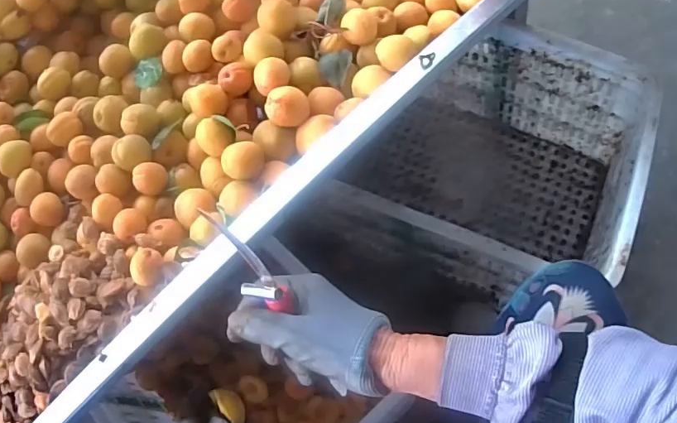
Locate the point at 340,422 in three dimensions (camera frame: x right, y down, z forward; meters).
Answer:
(0.005, 0.282, 0.642)

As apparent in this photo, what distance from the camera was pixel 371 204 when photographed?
622mm

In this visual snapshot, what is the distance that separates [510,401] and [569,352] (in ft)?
0.160

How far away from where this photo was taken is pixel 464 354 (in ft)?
1.034

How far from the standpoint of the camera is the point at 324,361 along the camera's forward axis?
0.331 meters

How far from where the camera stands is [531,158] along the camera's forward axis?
0.889 meters

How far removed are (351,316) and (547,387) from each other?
0.140m

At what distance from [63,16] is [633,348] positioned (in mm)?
751

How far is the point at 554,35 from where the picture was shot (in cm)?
68.4

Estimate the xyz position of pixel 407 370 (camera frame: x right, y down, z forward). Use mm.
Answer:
(46, 104, 322)

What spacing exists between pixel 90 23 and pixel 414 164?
60.1 cm

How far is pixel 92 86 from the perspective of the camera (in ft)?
1.903

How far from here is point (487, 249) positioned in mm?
584

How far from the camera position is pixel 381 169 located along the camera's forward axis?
92.9cm

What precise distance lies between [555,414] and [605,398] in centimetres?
3.7

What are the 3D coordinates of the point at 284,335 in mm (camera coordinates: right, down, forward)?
(-37, 86, 342)

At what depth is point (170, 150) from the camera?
0.521m

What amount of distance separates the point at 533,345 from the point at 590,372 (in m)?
0.043
